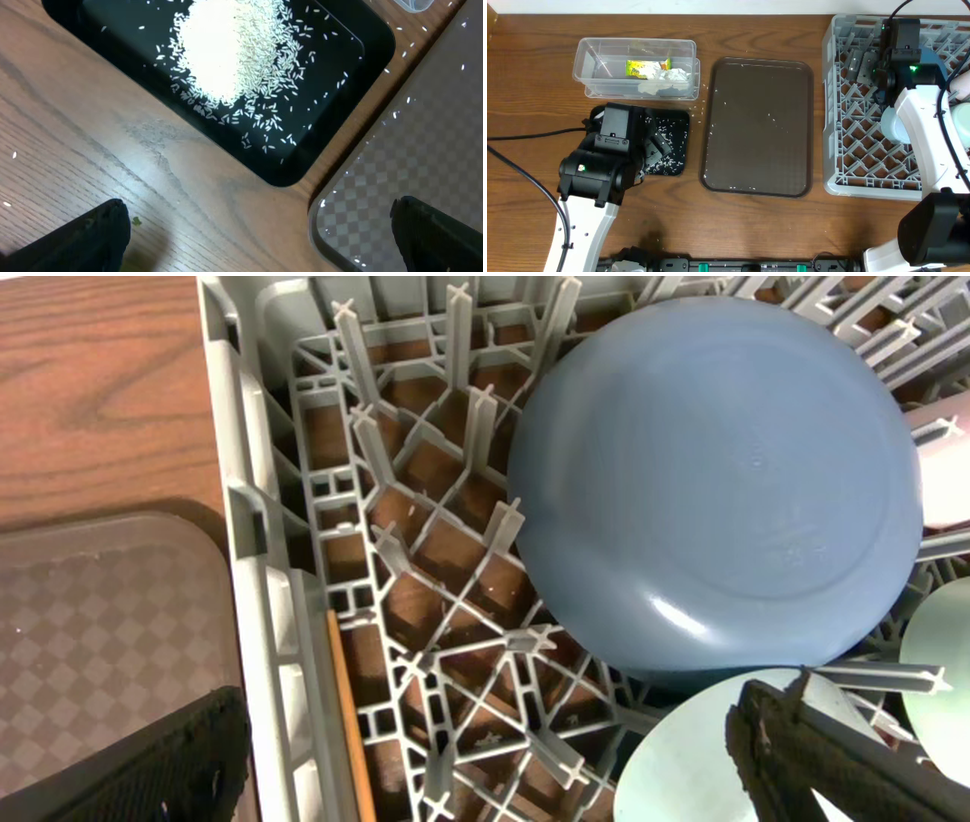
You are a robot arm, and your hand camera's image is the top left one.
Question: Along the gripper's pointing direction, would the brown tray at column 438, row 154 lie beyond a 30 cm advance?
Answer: no

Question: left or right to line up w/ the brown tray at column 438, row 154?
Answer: right

